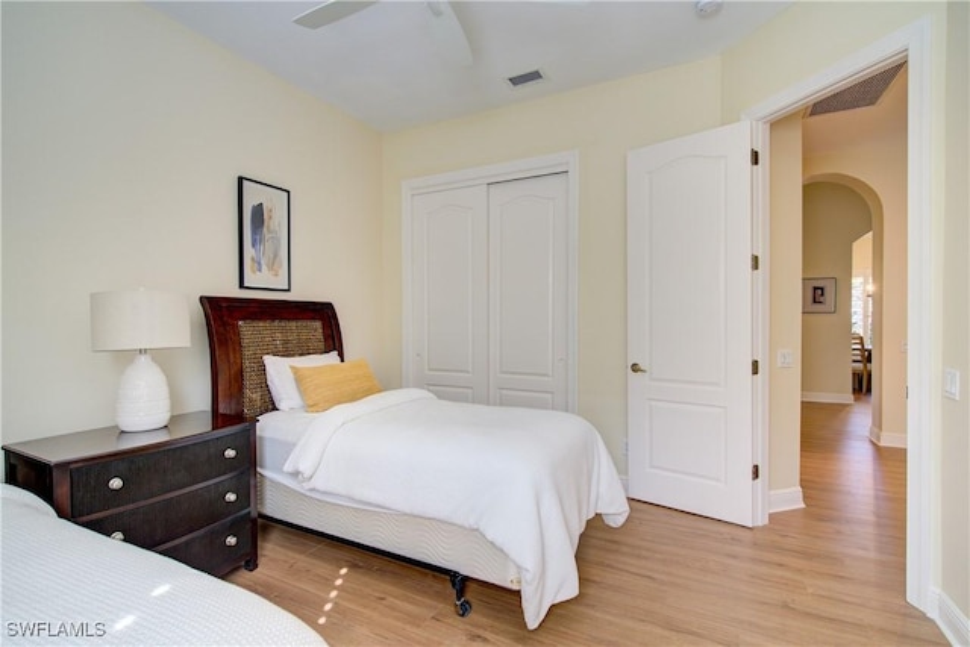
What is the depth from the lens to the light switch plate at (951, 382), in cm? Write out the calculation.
Opposite edges: (952, 368), (951, 399)
Actual size across the line of sight ~ 12.2 cm
Apparent size = sqrt((952 - 951)**2 + (399 - 368)**2) = 31 px
Focal length ~ 460 px
Distance from the camera = focal length * actual size / apparent size = 460 * 12.2 / 31 = 181.0 cm
